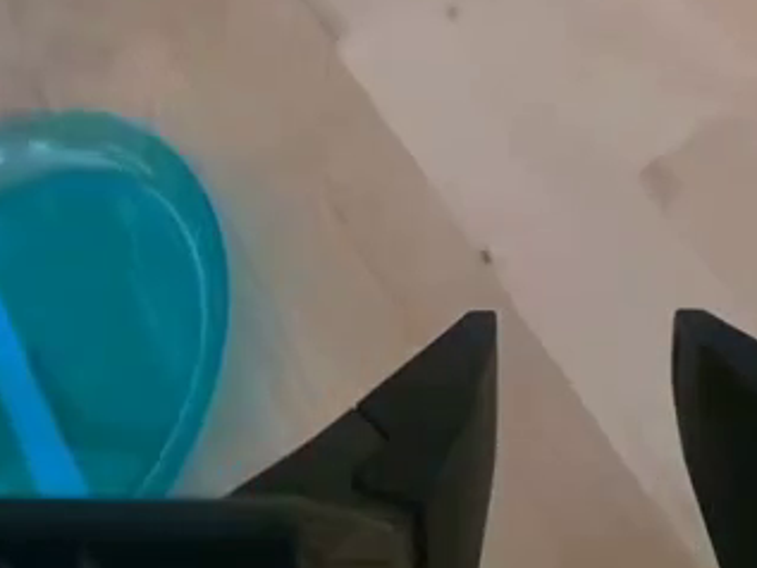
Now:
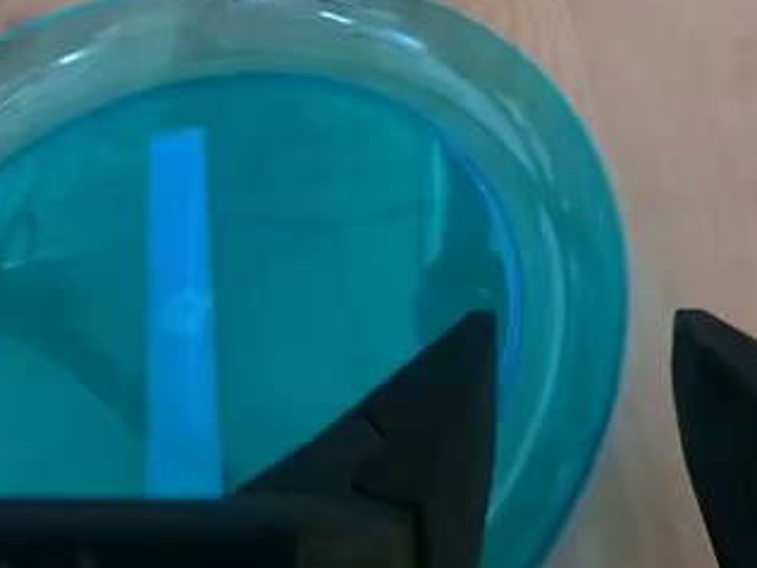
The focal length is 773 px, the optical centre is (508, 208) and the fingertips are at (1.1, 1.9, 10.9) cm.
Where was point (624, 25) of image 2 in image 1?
[217, 61]
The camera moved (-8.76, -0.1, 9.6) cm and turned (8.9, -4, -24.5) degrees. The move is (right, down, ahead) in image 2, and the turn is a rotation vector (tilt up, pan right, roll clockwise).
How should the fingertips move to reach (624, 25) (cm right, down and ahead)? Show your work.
In image 1: (217, 61)
Lens distortion: small
With the camera's turn undone = (217, 61) rotated by (-8.9, 4, 24.5) degrees = (340, 90)
Parallax in x = 340 - 624 = -284 px
Pixels from centre = 340 - 508 = -168 px
Depth = (focal length * move right - pixels from centre * move ahead) / parallax = (773 * (-8.76) - (-168) * 9.6) / (-284) = (-6771.48 - (-1612.8)) / (-284) = -5158.68 / (-284) = 18.2 cm
Right of the camera = (x - centre x) * depth / focal length = (624 - 508) * 18.2 / 773 = 2.7 cm
Down from the camera = (y - centre y) * depth / focal length = (25 - 208) * 18.2 / 773 = -4.3 cm
Offset = (right, down, depth) - fingertips = (2.7, -4.3, 18.2) - (1.1, 1.9, 10.9) = (1.6, -6.2, 7.3) cm
Between the fingers? no
